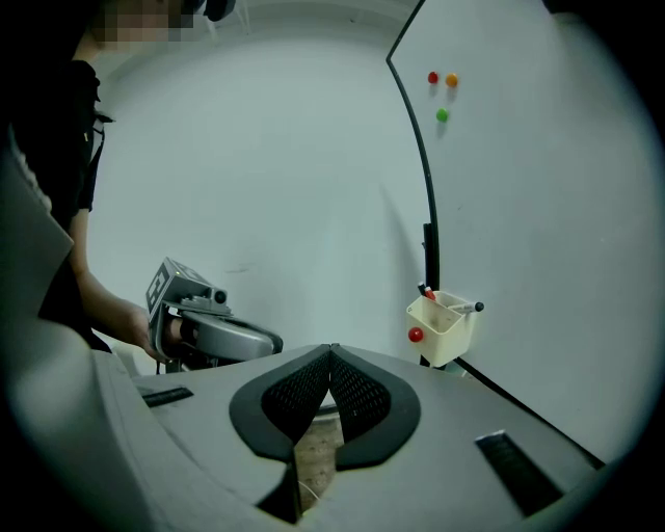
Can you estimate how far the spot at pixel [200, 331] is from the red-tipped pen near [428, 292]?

15.6 in

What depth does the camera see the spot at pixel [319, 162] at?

26.2 in

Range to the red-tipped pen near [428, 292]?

12.6 in

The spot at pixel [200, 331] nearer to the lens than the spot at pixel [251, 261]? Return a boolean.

true

